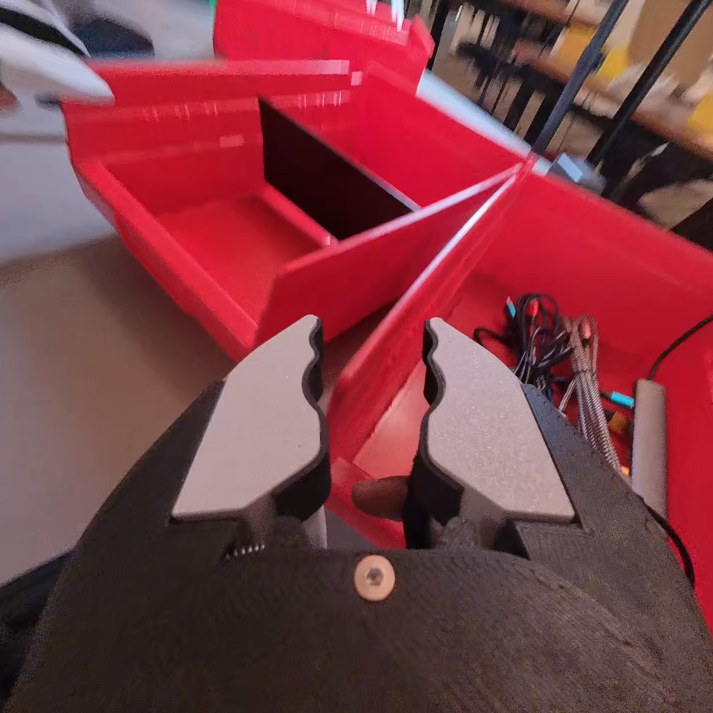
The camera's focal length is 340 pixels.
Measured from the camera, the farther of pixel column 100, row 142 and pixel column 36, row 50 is pixel column 100, row 142.
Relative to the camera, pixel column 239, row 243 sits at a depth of 292 millimeters.
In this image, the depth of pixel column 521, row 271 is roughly 317 millimeters.
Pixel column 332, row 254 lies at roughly 155 millimeters from the camera.
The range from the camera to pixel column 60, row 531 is 165 millimeters.
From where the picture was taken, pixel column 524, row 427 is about 79 millimeters away.
